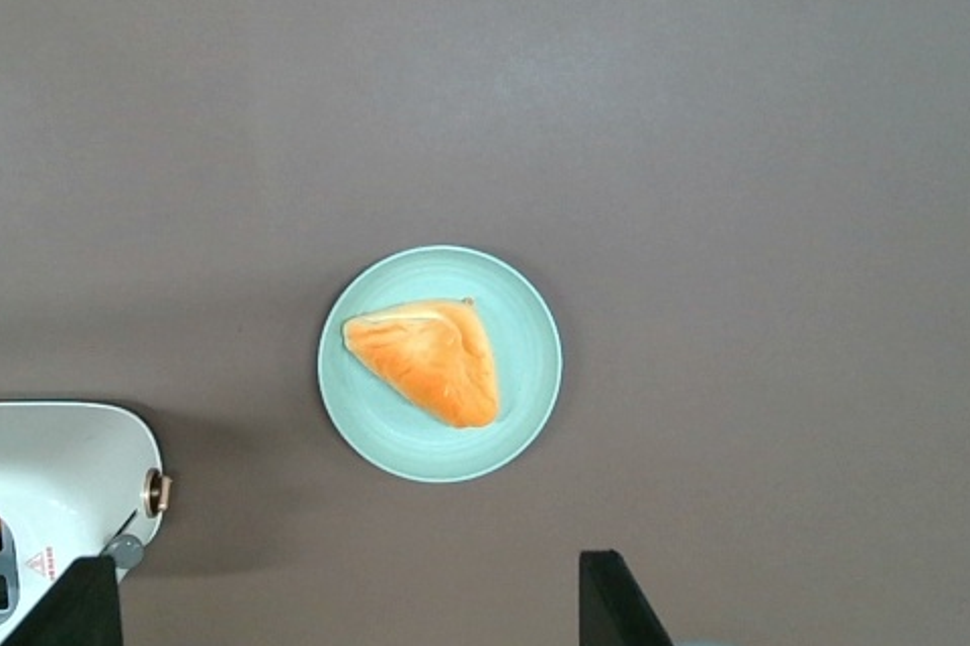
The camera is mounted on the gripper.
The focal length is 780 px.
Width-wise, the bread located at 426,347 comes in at 0.09 metres.
